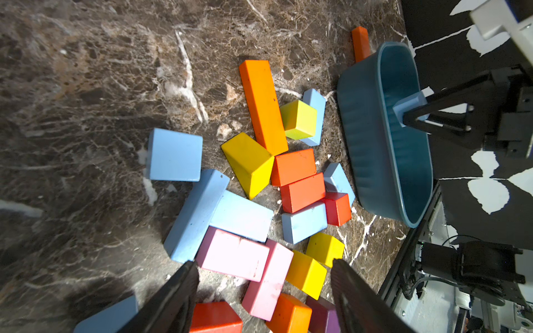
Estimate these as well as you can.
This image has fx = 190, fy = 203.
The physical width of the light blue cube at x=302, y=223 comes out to 3.1 cm.
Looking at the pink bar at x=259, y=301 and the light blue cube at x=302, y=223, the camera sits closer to the pink bar.
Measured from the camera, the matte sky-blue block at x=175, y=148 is 11.8 cm away.
